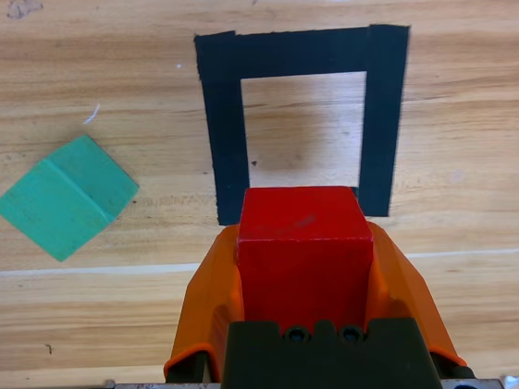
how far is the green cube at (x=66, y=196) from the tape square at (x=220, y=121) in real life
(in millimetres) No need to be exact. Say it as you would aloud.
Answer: Eighty-two millimetres.
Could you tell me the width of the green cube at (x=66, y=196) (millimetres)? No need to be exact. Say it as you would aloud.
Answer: Fifty-six millimetres.
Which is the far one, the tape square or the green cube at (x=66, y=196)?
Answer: The tape square.
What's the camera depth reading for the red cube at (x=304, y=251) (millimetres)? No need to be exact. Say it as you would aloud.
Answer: One hundred seven millimetres.
